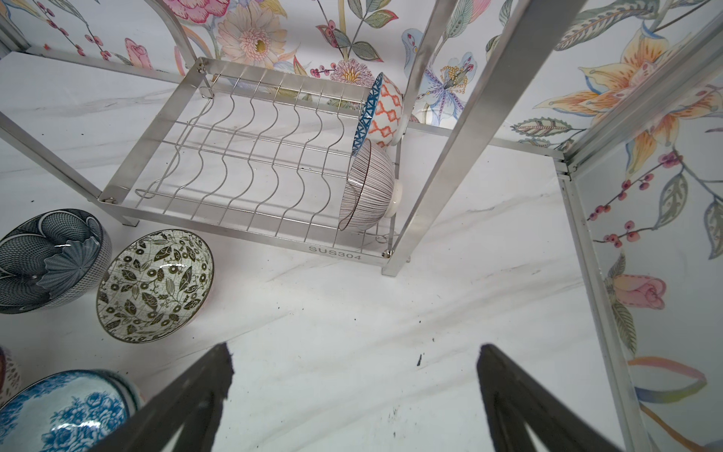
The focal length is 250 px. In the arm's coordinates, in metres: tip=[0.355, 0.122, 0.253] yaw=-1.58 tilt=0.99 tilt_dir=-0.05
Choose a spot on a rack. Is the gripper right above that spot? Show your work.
Rack: at (334, 249)
Going straight down, the gripper lands at: (337, 366)
Offset right in the picture ~ -0.006 m
Offset up in the picture ~ 0.117 m
Picture right, in the arm's axes = (cos(yaw), sin(yaw)) = (cos(-1.58), sin(-1.58)) = (-0.009, -1.000)
Picture up, in the arm's axes = (-sin(yaw), cos(yaw)) = (1.000, -0.009)
Move = offset right * picture right + offset up * picture up = -0.006 * (-0.009, -1.000) + 0.117 * (1.000, -0.009) = (0.117, 0.005) m
Target = tip + move = (0.355, 0.122) + (0.117, 0.005) = (0.472, 0.127) m
Distance to move = sqrt(0.117**2 + 0.005**2) = 0.117 m
Lined up (within 0.02 m)? 0.117 >= 0.02, so no
